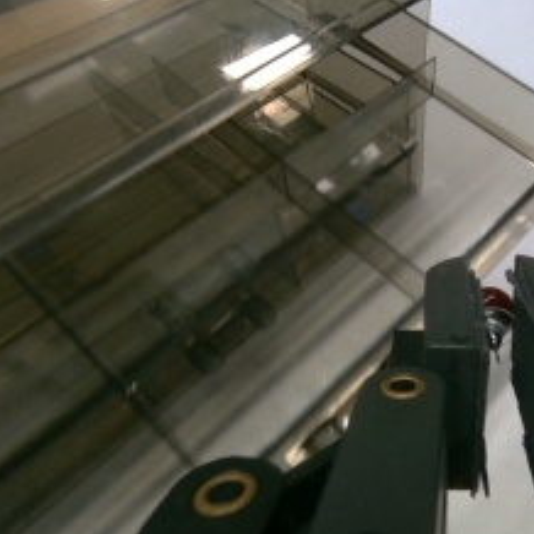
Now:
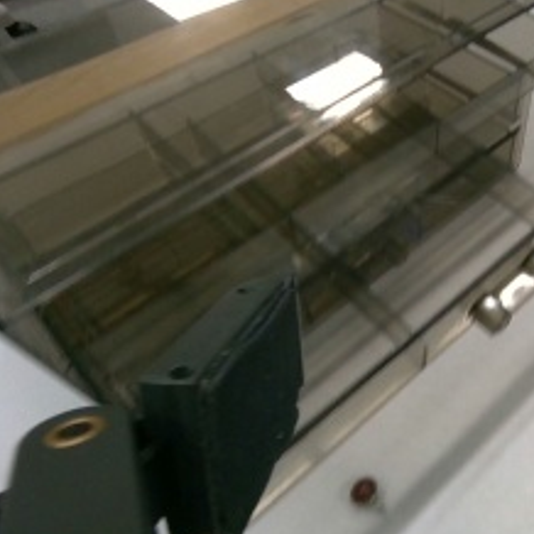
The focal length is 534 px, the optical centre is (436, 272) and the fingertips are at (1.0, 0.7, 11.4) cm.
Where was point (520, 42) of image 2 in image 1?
[403, 46]
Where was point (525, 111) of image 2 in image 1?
[419, 126]
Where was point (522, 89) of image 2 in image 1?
[412, 102]
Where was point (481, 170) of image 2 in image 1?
[371, 197]
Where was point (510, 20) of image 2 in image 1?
[387, 19]
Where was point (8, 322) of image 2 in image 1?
out of view
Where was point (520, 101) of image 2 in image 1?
[411, 116]
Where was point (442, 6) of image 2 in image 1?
out of view
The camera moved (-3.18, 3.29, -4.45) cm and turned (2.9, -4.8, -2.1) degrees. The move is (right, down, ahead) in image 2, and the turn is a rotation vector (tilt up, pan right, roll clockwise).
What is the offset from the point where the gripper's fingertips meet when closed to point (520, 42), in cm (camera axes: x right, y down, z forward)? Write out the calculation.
Same point in image 1: (403, 46)
Lens distortion: small
Corrected for the turn = (403, 46) rotated by (-2.9, 4.8, 2.1) degrees = (456, 77)
Shift in x = 456 - 520 = -64 px
Pixels from centre = 456 - 436 = 20 px
Depth = (focal length · move right - pixels from centre · move ahead) / shift = (534 · (-3.18) - 20 · (-4.45)) / (-64) = (-1698.12 - (-89)) / (-64) = -1609.12 / (-64) = 25.1 cm
Right of the camera = (x - centre x) · depth / focal length = (520 - 436) · 25.1 / 534 = 3.9 cm
Down from the camera = (y - centre y) · depth / focal length = (42 - 272) · 25.1 / 534 = -10.8 cm
Offset = (right, down, depth) - fingertips = (3.9, -10.8, 25.1) - (1.0, 0.7, 11.4) = (2.9, -11.5, 13.7) cm
Would the fingertips close on that exact spot? no
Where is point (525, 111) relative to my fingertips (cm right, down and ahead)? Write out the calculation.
Same point in image 1: (419, 126)
Lens distortion: small
Corrected for the turn = (419, 126) rotated by (-2.9, 4.8, 2.1) degrees = (469, 155)
Shift in x = 469 - 525 = -56 px
Pixels from centre = 469 - 436 = 33 px
Depth = (focal length · move right - pixels from centre · move ahead) / shift = (534 · (-3.18) - 33 · (-4.45)) / (-56) = (-1698.12 - (-146.85)) / (-56) = -1551.27 / (-56) = 27.7 cm
Right of the camera = (x - centre x) · depth / focal length = (525 - 436) · 27.7 / 534 = 4.6 cm
Down from the camera = (y - centre y) · depth / focal length = (111 - 272) · 27.7 / 534 = -8.4 cm
Offset = (right, down, depth) - fingertips = (4.6, -8.4, 27.7) - (1.0, 0.7, 11.4) = (3.6, -9.1, 16.3) cm
Would the fingertips close on that exact spot? no
